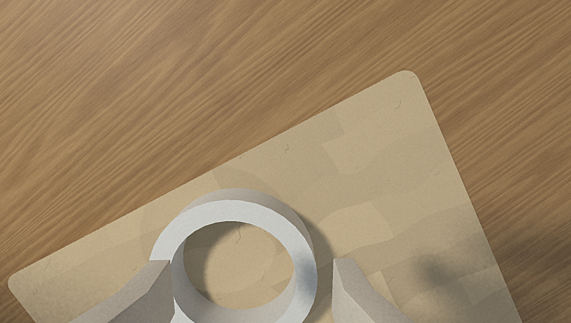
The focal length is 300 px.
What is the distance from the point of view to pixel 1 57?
181mm

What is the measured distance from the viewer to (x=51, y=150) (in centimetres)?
19.2

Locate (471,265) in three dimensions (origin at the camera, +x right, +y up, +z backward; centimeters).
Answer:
(12.6, -7.1, -20.3)

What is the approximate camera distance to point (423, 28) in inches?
6.94

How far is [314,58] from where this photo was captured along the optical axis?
0.591 ft

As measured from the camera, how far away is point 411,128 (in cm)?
18.5

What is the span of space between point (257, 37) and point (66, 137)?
135mm

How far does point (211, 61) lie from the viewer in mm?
181

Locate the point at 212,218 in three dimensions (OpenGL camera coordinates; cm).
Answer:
(-4.2, -3.2, -17.2)

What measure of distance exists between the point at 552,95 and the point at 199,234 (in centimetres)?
23.9

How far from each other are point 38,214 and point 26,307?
7.0cm

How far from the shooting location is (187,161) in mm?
193

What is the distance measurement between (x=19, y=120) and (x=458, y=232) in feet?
0.954

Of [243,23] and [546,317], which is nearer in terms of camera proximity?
[243,23]

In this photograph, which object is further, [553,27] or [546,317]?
[546,317]

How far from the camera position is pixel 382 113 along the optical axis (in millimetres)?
184

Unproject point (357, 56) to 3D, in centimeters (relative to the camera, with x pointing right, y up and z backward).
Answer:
(4.3, 6.3, -18.0)

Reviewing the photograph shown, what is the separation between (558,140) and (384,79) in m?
0.119

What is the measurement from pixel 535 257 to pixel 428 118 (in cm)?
12.5

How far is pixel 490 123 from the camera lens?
18.7cm
